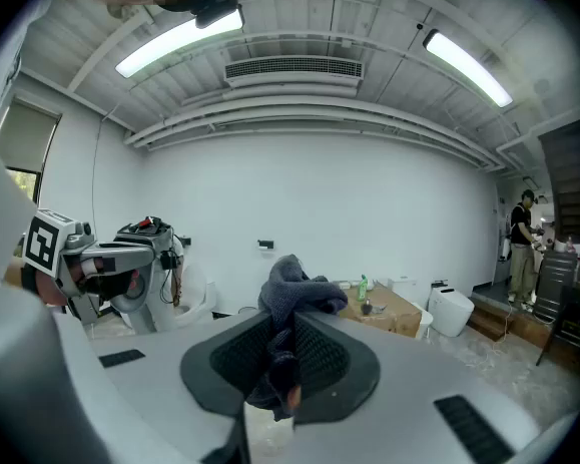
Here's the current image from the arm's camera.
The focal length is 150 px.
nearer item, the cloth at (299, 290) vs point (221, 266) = cloth at (299, 290)
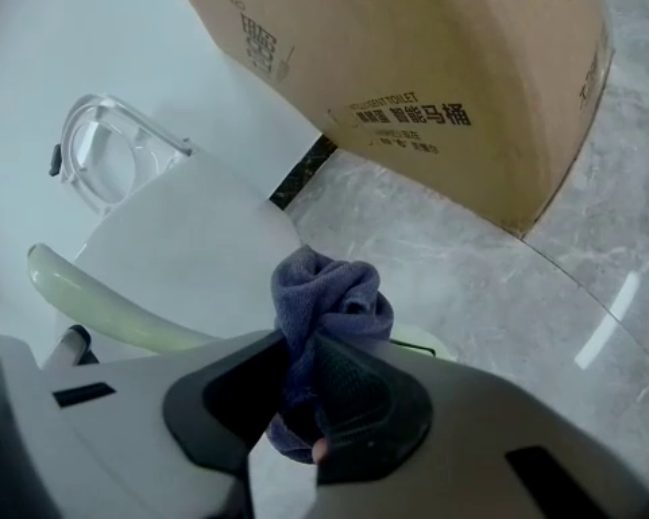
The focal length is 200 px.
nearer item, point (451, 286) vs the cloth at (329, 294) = cloth at (329, 294)
